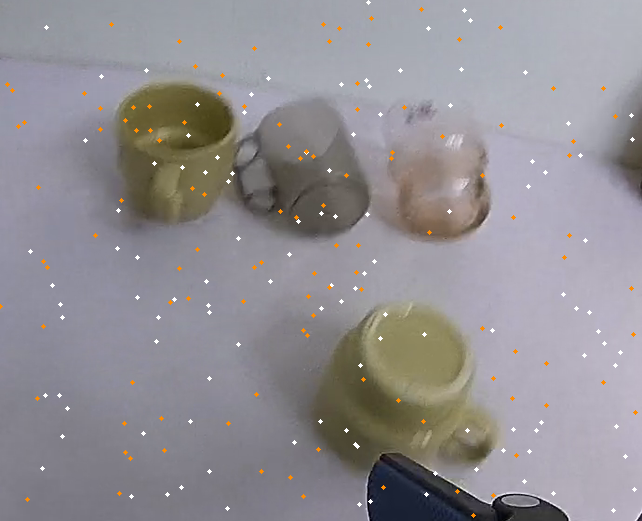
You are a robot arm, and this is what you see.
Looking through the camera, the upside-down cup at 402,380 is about 0.37 m away.
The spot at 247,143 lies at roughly 0.56 m from the camera.
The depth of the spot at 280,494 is 0.38 m.
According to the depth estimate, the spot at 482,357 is 0.49 m from the camera.
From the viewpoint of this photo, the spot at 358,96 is 0.64 m away.
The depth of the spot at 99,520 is 0.35 m.
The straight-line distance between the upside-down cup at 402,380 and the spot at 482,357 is 0.14 m.
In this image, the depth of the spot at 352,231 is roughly 0.55 m.
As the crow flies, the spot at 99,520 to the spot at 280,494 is 0.10 m.
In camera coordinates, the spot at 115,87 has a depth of 0.62 m.
